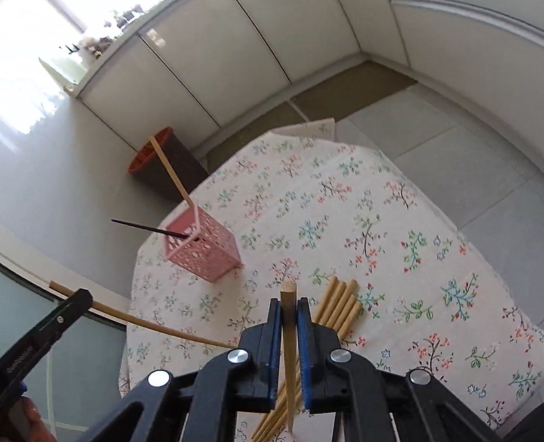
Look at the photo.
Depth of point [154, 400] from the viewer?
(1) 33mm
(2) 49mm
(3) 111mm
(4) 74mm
(2) 49mm
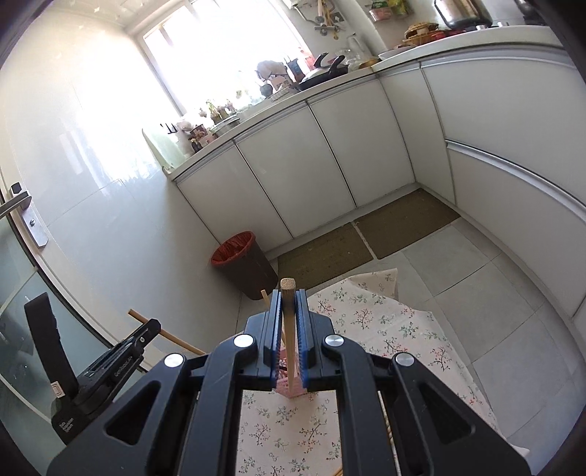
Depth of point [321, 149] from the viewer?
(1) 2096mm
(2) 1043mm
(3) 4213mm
(2) 1043mm
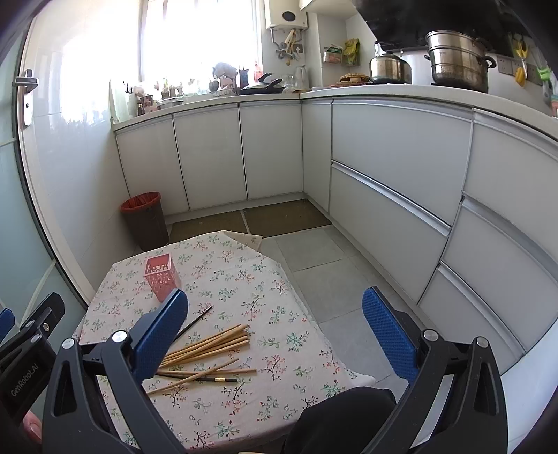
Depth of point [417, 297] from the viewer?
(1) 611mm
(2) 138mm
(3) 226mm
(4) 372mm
(1) 611mm
